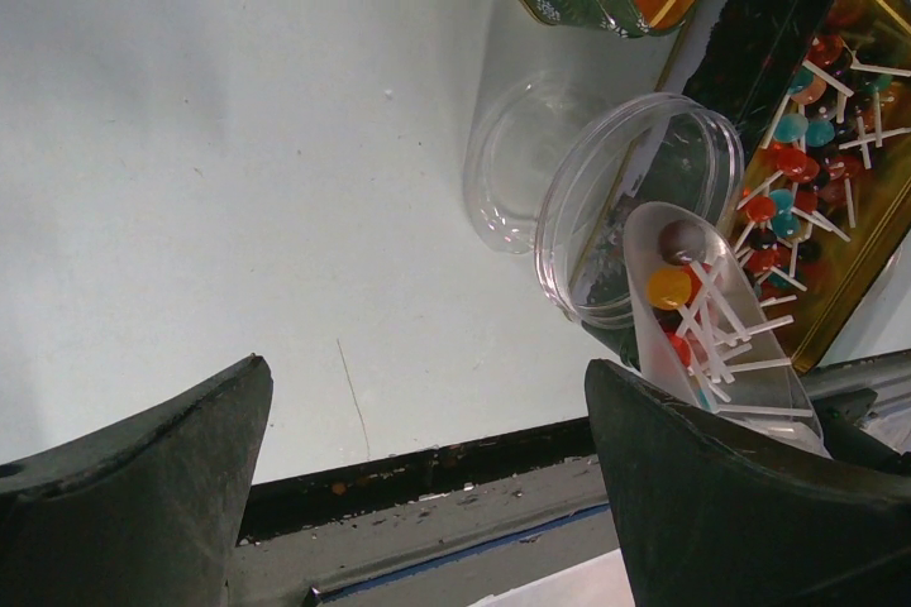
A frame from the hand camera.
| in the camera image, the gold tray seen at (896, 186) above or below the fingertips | Above. |
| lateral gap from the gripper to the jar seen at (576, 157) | Right: 47 mm. |
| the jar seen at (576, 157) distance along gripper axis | 60 mm. |
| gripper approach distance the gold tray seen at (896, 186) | 159 mm. |
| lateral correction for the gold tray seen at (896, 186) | Right. |
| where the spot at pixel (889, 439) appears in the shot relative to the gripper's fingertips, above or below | Below. |
